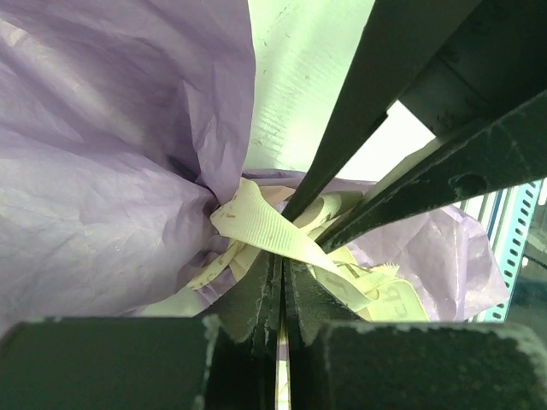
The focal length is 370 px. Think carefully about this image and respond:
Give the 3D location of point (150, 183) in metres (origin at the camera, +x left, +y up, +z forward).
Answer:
(0.047, 0.008, 0.142)

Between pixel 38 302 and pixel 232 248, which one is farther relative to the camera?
pixel 232 248

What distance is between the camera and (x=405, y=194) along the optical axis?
12.3 centimetres

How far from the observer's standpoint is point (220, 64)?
5.64 inches

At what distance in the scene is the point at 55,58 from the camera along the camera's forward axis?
0.521ft

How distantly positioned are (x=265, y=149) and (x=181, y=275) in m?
0.097

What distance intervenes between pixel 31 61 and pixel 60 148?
0.058 m

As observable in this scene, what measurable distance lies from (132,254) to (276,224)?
0.052 m

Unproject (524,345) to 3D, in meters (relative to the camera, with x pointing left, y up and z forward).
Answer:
(-0.022, -0.012, 0.031)

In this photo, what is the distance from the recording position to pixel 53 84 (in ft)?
0.516

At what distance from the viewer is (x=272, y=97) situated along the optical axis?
0.726 ft

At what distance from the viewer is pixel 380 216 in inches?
5.26

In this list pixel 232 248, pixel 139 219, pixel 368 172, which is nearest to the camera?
pixel 139 219

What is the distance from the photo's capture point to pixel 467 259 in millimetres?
263

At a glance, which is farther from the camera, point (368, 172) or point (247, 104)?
point (368, 172)

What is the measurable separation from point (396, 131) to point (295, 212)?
0.533ft

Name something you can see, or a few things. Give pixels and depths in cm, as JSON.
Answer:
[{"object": "ribbon", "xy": [261, 225], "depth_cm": 13.8}]

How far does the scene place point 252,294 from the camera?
0.093m
